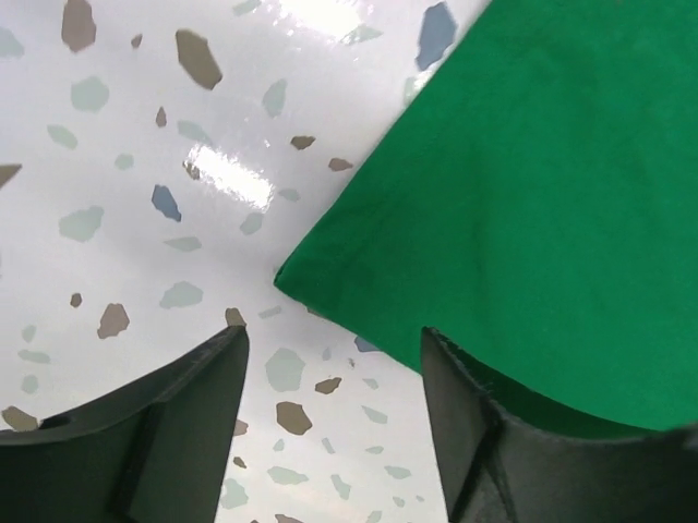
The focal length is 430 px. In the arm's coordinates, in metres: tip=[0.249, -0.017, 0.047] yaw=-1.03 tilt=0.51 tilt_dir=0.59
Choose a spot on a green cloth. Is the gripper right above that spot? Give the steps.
Green cloth: pixel (519, 217)
Going straight down, the gripper lands at: (338, 293)
Offset right in the picture: about 0.073 m
Offset up in the picture: about 0.034 m
Picture right, in the arm's axes = (cos(yaw), sin(yaw)) = (cos(-1.03), sin(-1.03)) = (0.515, -0.857)
Picture up, in the arm's axes = (-sin(yaw), cos(yaw)) = (0.857, 0.515)
Move = offset right * picture right + offset up * picture up = 0.073 * (0.515, -0.857) + 0.034 * (0.857, 0.515) = (0.067, -0.045) m
New position = tip + move = (0.249, -0.017) + (0.067, -0.045) = (0.316, -0.062) m
Length of the move = sqrt(0.067^2 + (-0.045)^2) = 0.081 m
Lined up (within 0.02 m)? 0.081 >= 0.02, so no
